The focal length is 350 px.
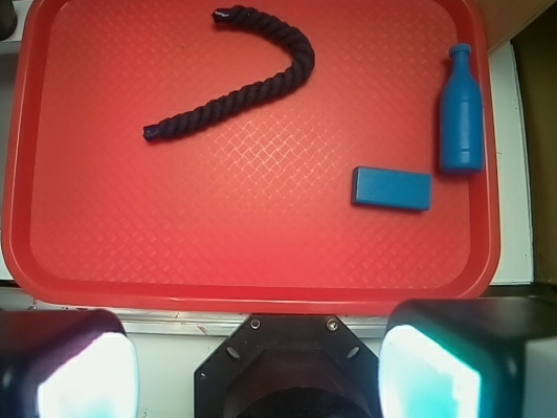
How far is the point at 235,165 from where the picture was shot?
301 mm

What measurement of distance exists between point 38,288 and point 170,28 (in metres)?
0.261

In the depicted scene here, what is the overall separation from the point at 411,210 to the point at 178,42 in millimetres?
260

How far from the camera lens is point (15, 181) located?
27.0 centimetres

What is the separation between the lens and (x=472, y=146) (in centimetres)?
28.7

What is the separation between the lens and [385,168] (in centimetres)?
31.1

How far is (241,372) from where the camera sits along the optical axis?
25.9 cm

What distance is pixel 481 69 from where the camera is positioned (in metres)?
0.304

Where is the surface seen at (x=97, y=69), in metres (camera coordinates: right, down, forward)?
(-0.167, -0.130, 0.301)

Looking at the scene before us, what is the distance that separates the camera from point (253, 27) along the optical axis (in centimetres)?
31.1

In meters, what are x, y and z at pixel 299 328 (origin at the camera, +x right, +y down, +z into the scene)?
(0.017, 0.094, 0.274)

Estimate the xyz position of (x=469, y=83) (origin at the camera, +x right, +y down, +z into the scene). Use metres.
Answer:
(0.160, -0.105, 0.292)

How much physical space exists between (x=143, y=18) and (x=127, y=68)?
2.08 inches

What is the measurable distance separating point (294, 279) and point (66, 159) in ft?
0.752

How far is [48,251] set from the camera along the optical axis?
0.282 meters

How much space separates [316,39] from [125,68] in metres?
0.179

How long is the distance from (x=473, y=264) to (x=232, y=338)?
0.212 meters

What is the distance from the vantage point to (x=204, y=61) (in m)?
0.309
